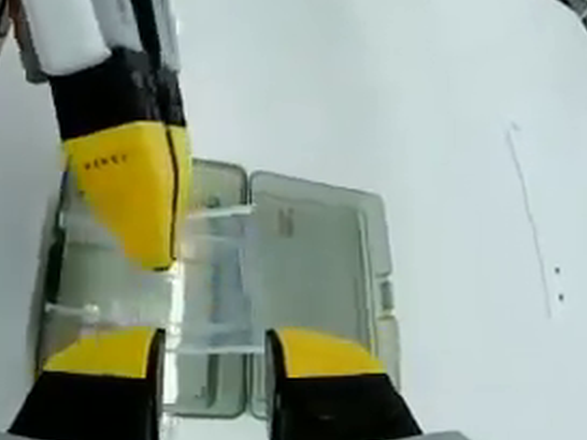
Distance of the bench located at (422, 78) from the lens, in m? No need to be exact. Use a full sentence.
Relative to the camera, the bench located at (422, 78) sits at a depth of 0.51 metres.
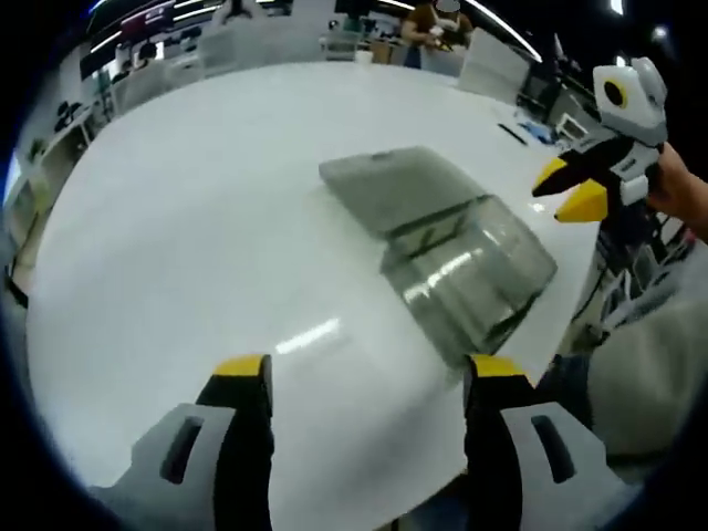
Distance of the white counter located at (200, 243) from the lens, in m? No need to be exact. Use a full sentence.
Relative to the camera, the white counter located at (200, 243) sits at a depth of 0.19 metres.
